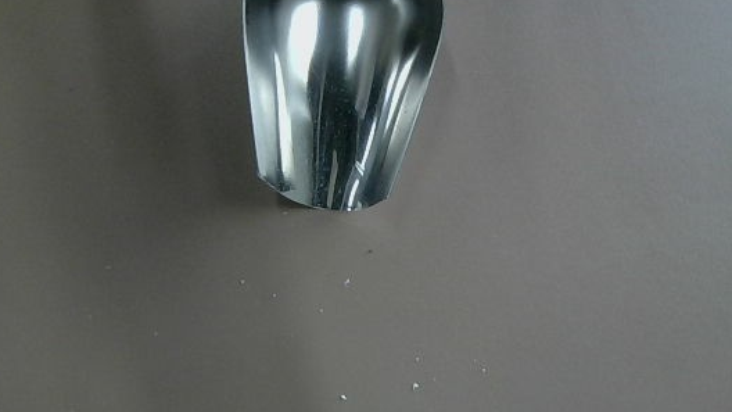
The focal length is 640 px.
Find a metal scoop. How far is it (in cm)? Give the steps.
Location: (340, 63)
Edges: (244, 46), (438, 46)
Span in the image = 438 − 244 = 194 px
Actual span ≈ 9.4 cm
Depth = focal length × actual span / span in the image = 640 × 9.4 / 194 = 31.0 cm
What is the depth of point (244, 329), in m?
0.35
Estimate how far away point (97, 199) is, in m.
0.34
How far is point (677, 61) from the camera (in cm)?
35.2
